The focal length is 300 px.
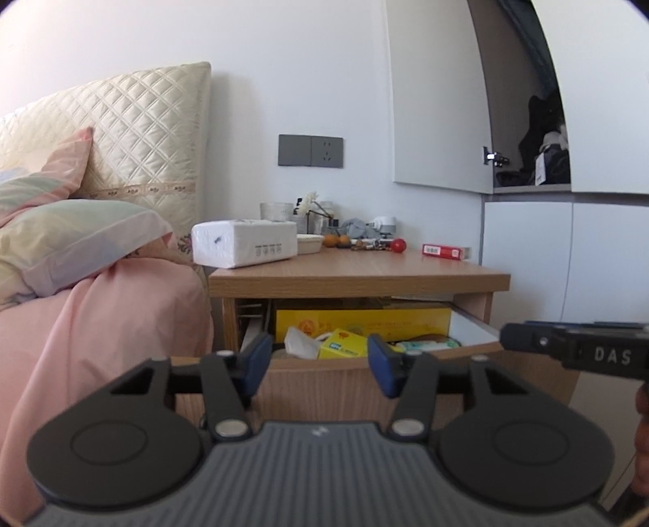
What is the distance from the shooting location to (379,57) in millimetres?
718

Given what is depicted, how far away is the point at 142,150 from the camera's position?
54.0 cm

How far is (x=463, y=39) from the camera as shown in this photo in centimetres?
71.1

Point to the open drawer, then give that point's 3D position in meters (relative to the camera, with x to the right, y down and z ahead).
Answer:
[357, 365], at (0.022, 0.060, 0.182)

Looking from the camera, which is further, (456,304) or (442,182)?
(442,182)

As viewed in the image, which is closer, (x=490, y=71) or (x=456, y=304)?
(x=456, y=304)

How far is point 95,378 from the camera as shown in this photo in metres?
0.183

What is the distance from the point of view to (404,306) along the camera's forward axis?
1.396 feet

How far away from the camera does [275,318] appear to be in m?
0.383

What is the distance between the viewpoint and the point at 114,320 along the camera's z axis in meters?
0.255

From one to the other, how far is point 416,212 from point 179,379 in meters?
0.821

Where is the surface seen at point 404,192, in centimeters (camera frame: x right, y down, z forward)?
(23.1, -21.6, 80.1)

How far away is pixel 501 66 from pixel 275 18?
782mm

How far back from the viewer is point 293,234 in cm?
45.2

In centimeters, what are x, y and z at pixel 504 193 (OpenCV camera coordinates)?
(55.0, -23.0, 76.4)

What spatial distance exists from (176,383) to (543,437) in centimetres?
10.5

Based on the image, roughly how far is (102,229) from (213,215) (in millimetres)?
410

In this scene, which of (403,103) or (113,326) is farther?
(403,103)
